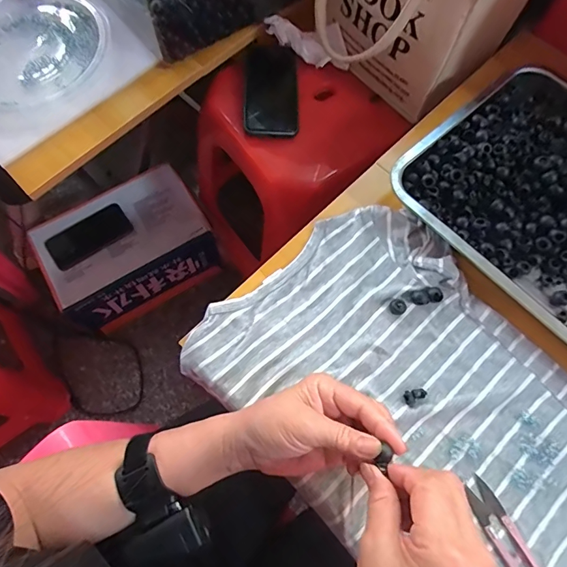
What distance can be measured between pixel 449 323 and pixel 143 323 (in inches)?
27.95

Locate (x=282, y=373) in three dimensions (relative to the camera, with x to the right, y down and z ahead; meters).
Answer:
(-0.002, 0.086, 0.399)

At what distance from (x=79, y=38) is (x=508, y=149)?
0.568 meters

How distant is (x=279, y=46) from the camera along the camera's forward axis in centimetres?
64.2

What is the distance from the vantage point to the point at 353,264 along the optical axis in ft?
1.431

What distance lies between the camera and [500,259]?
1.436 feet

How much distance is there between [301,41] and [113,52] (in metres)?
0.271

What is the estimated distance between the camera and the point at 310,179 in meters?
0.585

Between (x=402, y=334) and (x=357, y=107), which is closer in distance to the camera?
(x=402, y=334)

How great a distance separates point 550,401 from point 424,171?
0.812 feet

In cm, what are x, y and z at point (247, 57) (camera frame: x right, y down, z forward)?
(-5.5, -33.8, 61.5)

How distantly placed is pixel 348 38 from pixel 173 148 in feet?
1.815

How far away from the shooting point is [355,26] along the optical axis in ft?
1.895

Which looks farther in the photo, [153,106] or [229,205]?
[229,205]

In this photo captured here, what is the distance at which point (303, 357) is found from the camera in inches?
15.98

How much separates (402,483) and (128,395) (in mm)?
743

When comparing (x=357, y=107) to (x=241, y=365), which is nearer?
(x=241, y=365)

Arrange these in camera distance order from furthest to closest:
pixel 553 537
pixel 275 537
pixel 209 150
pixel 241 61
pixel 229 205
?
1. pixel 229 205
2. pixel 209 150
3. pixel 241 61
4. pixel 275 537
5. pixel 553 537

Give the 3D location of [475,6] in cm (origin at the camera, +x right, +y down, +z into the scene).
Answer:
(19.7, -28.7, 44.6)

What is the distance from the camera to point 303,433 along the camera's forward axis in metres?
0.321

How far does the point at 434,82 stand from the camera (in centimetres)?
53.4

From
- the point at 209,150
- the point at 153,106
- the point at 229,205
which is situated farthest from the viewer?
the point at 229,205

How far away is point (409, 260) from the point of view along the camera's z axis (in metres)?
0.440
